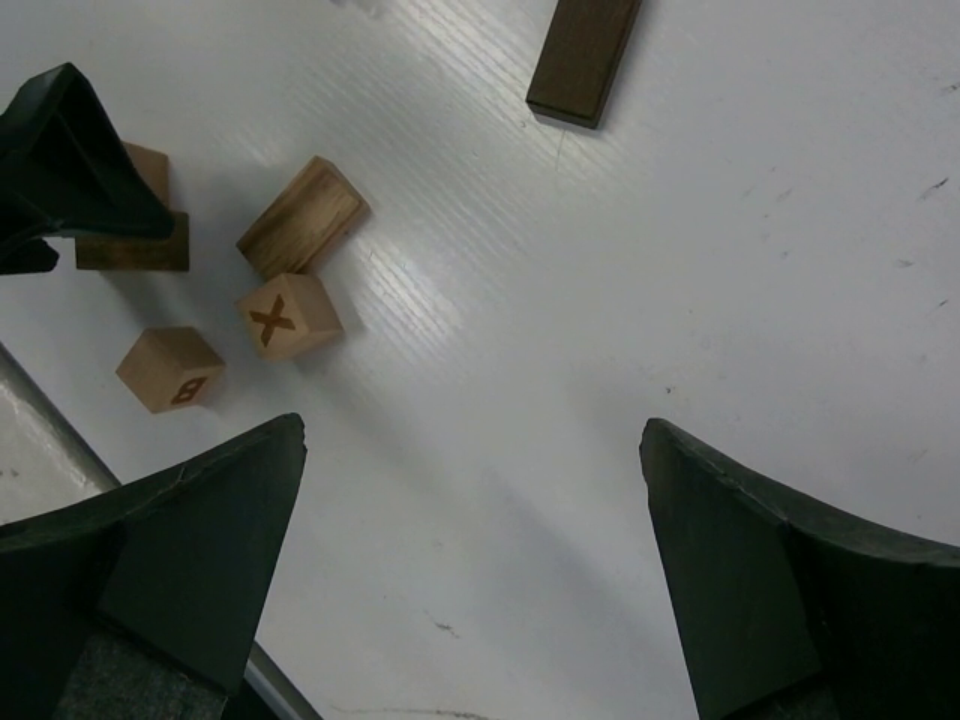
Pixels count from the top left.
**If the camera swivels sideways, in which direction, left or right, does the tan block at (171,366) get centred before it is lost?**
Left

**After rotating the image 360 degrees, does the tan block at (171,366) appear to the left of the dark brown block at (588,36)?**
Yes

